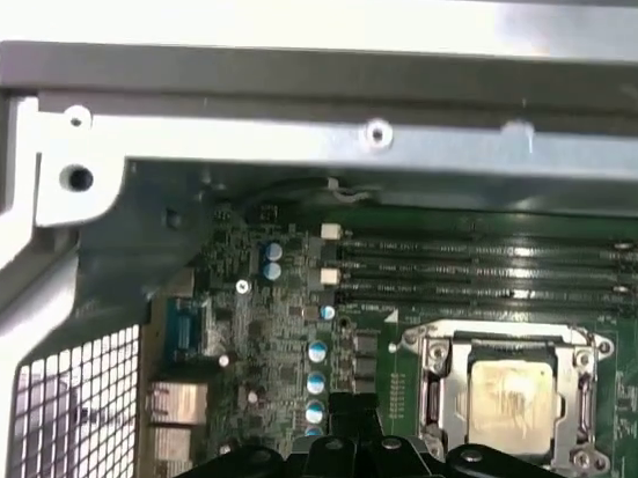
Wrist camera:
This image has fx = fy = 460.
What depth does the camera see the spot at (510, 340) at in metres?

0.217m

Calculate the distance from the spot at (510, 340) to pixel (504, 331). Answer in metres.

0.005m

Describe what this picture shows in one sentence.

A black gripper is over the inside of a metal computer case, where a green circuit board with a processor in its socket and a row of long dark memory slots can be seen.

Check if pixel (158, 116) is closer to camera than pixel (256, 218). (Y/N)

Y

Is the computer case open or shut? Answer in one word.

Open

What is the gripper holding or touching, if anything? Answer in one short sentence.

The gripper does not appear to be holding anything.

